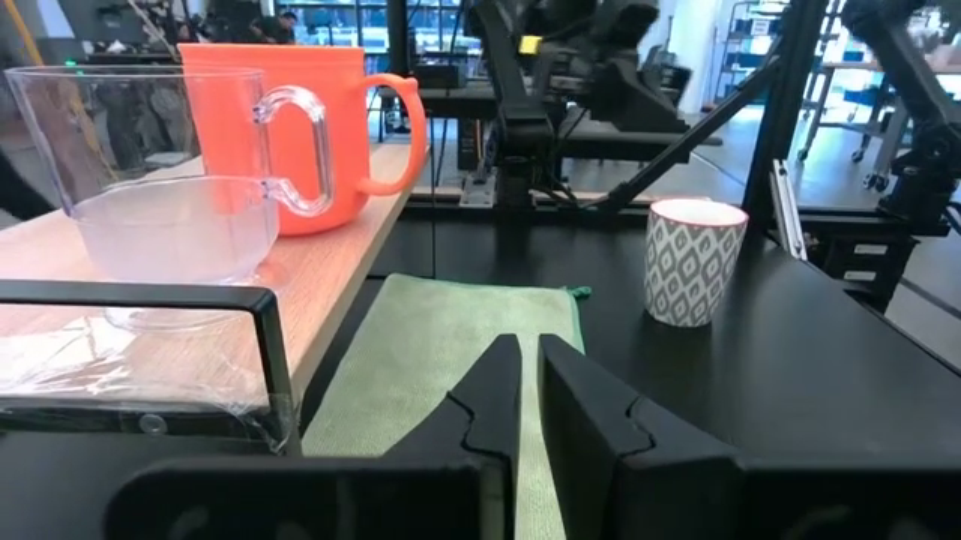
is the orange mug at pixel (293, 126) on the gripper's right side No
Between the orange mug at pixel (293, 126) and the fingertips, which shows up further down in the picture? The fingertips
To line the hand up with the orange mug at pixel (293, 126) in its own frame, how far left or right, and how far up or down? Left: 95 mm, up: 44 mm
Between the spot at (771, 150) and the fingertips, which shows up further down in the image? The fingertips
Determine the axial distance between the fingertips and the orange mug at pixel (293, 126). 126 mm
